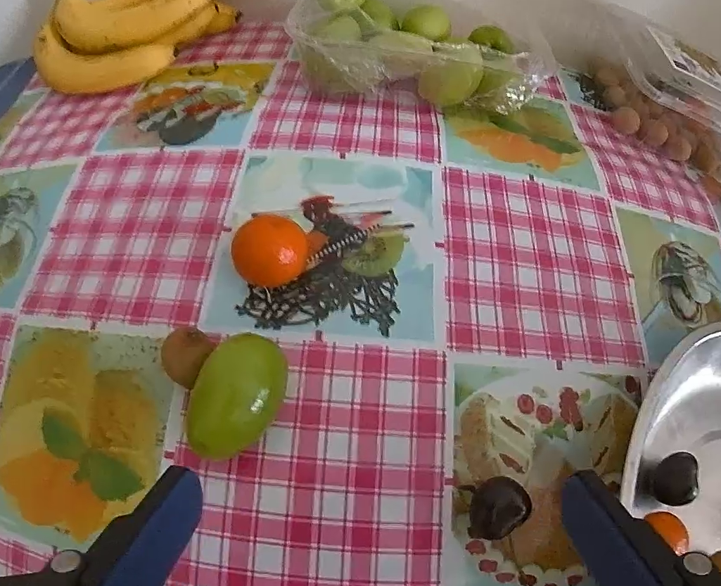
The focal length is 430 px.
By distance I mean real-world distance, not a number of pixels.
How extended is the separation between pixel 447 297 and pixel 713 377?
0.598ft

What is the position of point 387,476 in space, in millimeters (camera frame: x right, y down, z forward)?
(11, 79, 175)

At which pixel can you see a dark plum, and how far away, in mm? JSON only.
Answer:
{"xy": [499, 509], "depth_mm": 152}

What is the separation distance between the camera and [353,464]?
17.7 centimetres

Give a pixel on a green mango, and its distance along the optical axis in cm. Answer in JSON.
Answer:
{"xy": [237, 395], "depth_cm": 15.7}

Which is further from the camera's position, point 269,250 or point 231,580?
point 269,250

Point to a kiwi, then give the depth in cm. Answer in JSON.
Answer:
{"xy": [186, 354], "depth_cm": 17.4}

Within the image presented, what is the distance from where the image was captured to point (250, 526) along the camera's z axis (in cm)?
16.0

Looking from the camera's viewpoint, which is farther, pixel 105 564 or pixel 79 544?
pixel 79 544

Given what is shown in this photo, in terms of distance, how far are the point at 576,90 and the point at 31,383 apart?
1.565 feet

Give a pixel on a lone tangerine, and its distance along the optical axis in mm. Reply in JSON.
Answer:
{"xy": [270, 249], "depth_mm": 194}

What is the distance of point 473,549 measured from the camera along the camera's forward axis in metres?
0.160

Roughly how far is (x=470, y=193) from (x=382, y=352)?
11.8 cm

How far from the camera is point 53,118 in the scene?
288 millimetres

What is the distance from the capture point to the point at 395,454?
0.180 meters

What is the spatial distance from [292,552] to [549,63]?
333 millimetres

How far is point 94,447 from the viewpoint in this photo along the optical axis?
17.0 cm

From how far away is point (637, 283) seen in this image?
0.234 metres

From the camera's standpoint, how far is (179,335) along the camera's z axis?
0.179 meters

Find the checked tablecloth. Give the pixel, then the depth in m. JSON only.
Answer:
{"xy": [342, 411], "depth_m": 0.188}

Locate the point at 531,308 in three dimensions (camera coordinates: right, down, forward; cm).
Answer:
(9.2, 0.7, 22.1)

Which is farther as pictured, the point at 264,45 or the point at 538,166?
the point at 264,45
